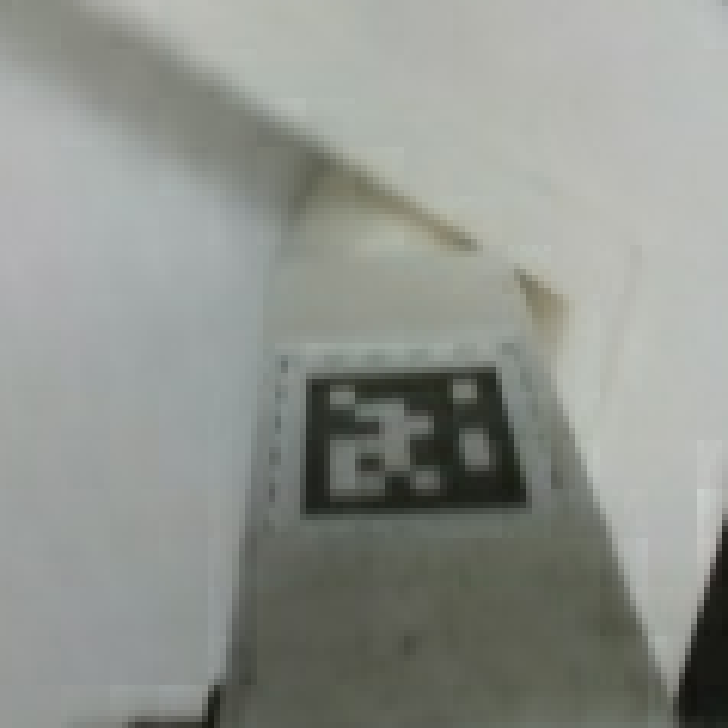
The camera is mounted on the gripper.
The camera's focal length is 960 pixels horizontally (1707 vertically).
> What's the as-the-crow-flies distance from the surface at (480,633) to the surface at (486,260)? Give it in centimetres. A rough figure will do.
Approximately 6 centimetres.
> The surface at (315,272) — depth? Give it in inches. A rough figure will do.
Approximately 5 inches.
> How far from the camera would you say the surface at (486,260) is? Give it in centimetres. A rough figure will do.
Approximately 13 centimetres.
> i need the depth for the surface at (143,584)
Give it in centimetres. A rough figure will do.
Approximately 16 centimetres.
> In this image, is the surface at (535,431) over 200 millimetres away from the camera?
No.
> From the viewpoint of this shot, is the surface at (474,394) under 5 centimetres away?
No.
